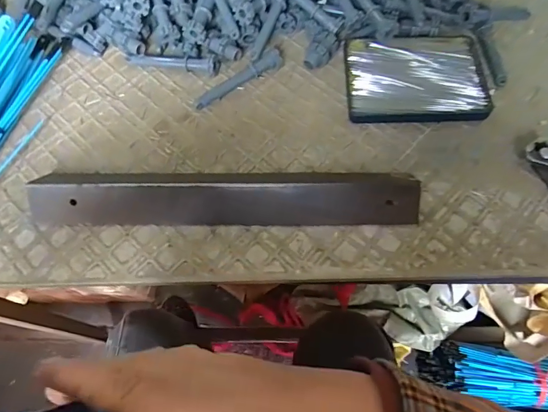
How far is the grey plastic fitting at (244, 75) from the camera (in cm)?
38.2
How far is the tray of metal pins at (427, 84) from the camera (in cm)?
37.4
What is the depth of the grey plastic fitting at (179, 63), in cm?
38.6
